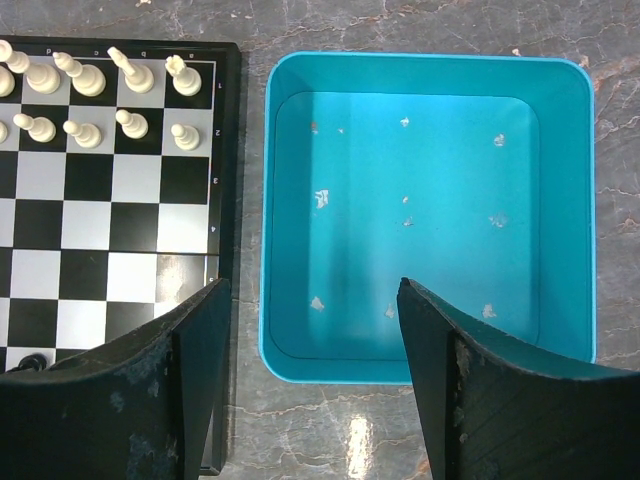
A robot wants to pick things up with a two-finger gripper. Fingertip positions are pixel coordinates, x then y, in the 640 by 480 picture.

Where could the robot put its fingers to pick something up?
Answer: [[244, 189], [298, 188]]

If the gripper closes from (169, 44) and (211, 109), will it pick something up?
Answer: Yes

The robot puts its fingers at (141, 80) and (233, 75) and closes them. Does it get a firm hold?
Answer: No

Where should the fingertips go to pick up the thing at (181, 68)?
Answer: [[162, 95], [207, 62]]

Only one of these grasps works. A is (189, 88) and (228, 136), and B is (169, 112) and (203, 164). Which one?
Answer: B

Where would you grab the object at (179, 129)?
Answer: [[173, 119], [200, 156]]

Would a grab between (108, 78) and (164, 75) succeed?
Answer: Yes

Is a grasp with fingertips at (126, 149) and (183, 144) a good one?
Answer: No

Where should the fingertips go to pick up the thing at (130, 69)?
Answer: [[136, 50], [136, 103]]

